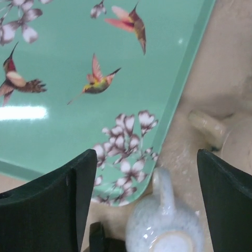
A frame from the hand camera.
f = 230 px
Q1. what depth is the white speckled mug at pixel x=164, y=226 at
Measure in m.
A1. Roughly 0.246 m from the viewpoint.

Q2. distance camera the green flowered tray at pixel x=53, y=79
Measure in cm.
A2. About 30.5 cm.

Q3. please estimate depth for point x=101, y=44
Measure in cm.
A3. Roughly 30.7 cm.

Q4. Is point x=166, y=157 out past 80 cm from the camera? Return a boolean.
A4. False

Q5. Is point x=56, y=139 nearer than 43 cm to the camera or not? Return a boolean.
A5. True

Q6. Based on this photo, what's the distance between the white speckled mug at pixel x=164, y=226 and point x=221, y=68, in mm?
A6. That's roughly 231 mm.

